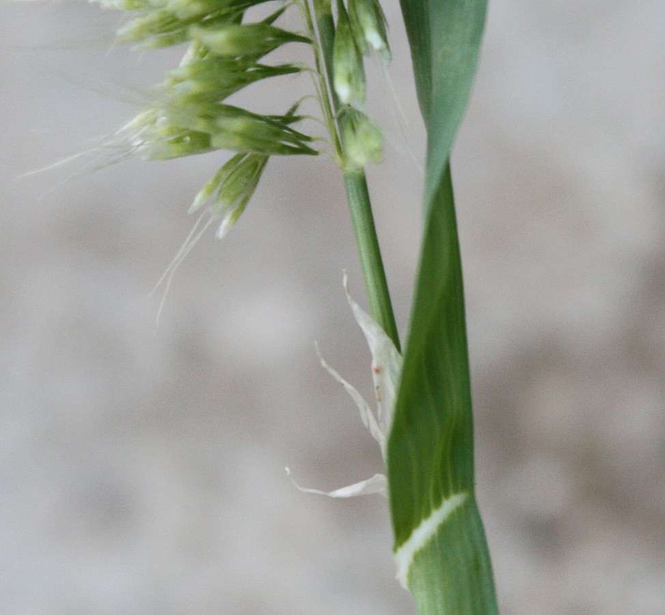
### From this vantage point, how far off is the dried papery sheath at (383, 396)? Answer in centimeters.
7 centimeters from the camera.

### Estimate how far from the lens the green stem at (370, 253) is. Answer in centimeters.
Roughly 7 centimeters.

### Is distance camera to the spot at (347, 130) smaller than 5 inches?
yes

